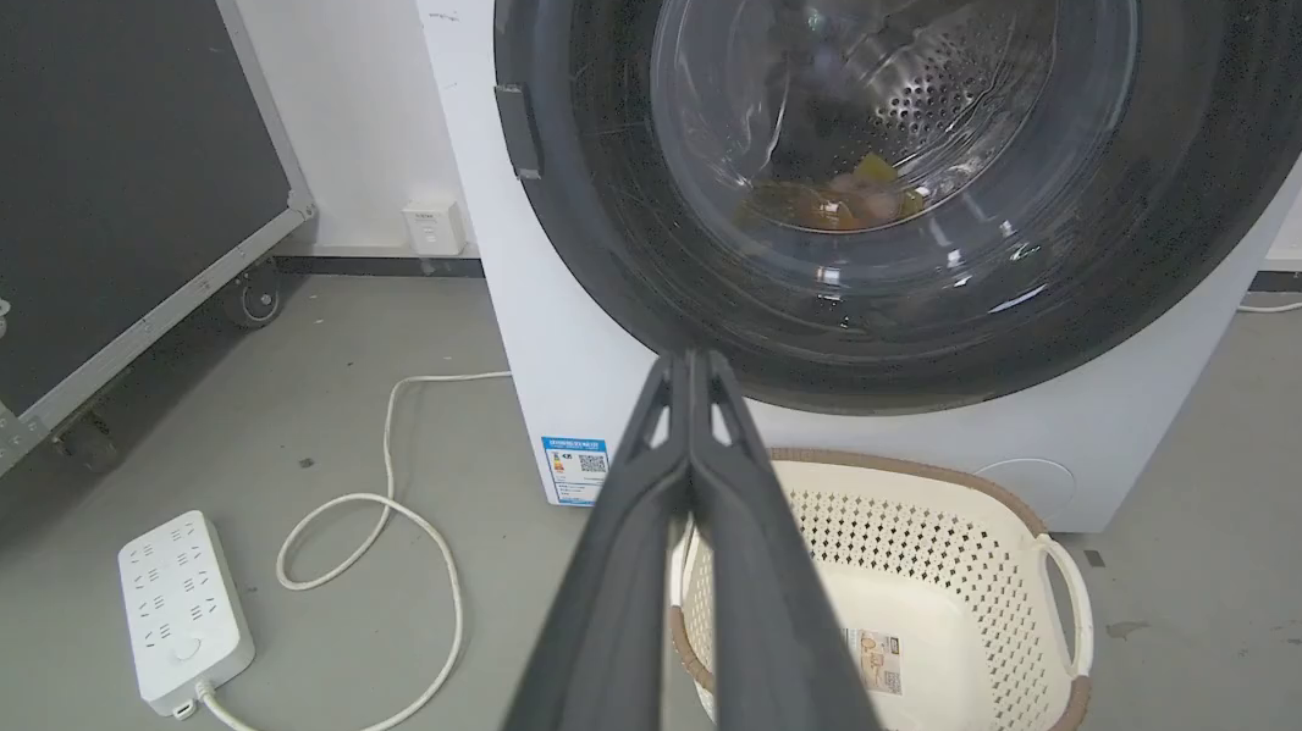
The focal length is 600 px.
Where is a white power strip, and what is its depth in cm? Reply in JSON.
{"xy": [189, 633], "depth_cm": 58.0}
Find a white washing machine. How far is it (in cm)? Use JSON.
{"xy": [889, 148], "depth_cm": 44.0}
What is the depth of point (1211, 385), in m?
0.838
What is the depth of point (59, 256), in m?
0.679
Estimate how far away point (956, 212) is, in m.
0.455
